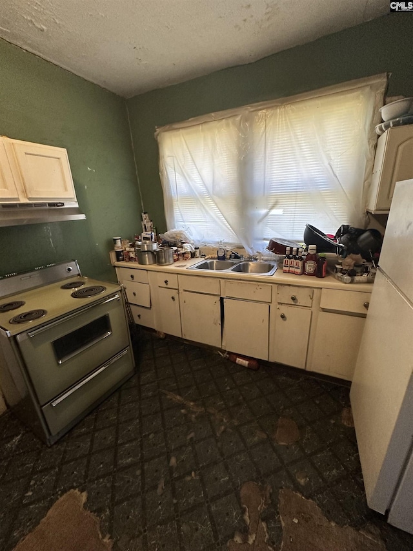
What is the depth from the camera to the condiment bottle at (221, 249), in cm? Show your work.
Opposite edges: (221, 241), (221, 260)
Real span across the view ~ 19.6 cm
Apparent span = 260 - 241 = 19 px
Focal length ~ 220 px
Depth = focal length * real span / apparent span = 220 * 19.6 / 19 = 226.9 cm
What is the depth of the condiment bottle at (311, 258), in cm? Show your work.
Opposite edges: (312, 244), (309, 275)
Real span across the view ~ 23.2 cm
Apparent span = sqrt((312 - 309)**2 + (275 - 244)**2) = 31 px
Depth = focal length * real span / apparent span = 220 * 23.2 / 31 = 164.6 cm
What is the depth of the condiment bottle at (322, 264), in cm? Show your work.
Opposite edges: (322, 254), (320, 278)
Real span across the view ~ 17.4 cm
Apparent span = sqrt((322 - 320)**2 + (278 - 254)**2) = 24 px
Depth = focal length * real span / apparent span = 220 * 17.4 / 24 = 159.5 cm
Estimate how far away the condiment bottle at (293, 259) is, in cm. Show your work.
Opposite edges: (294, 247), (291, 273)
Real span across the view ~ 20.7 cm
Apparent span = sqrt((294 - 291)**2 + (273 - 247)**2) = 26 px
Depth = focal length * real span / apparent span = 220 * 20.7 / 26 = 175.2 cm
